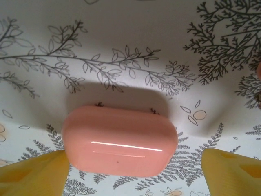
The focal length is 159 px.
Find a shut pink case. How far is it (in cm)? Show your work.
Pixel: (120, 141)
Opposite edges: (62, 136), (176, 147)
Apparent size = √((176 − 62)² + (147 − 136)²) = 115 px
Physical size ≈ 5.7 cm
Distance = focal length × physical size / apparent size = 159 × 5.7 / 115 = 7.9 cm
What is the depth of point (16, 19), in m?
0.06
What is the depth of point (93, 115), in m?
0.07
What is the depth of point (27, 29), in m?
0.06
